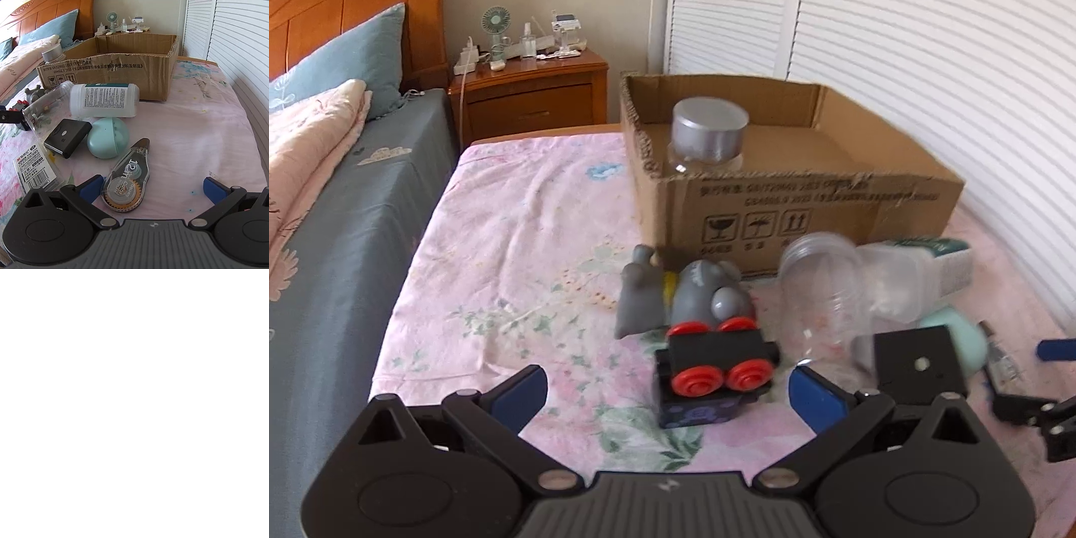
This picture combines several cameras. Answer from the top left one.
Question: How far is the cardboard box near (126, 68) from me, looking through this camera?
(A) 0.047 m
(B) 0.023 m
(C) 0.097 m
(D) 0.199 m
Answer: (D) 0.199 m

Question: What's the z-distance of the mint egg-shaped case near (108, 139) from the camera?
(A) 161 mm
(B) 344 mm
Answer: (A) 161 mm

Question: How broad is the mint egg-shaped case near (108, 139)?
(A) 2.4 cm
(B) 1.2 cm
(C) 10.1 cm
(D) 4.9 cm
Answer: (D) 4.9 cm

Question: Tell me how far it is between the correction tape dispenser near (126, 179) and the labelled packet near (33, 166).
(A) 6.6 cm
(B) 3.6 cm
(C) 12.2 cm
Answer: (C) 12.2 cm

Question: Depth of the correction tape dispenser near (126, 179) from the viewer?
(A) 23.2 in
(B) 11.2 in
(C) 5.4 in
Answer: (C) 5.4 in

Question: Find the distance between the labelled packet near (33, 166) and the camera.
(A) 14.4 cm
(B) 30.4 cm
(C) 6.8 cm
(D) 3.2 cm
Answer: (A) 14.4 cm

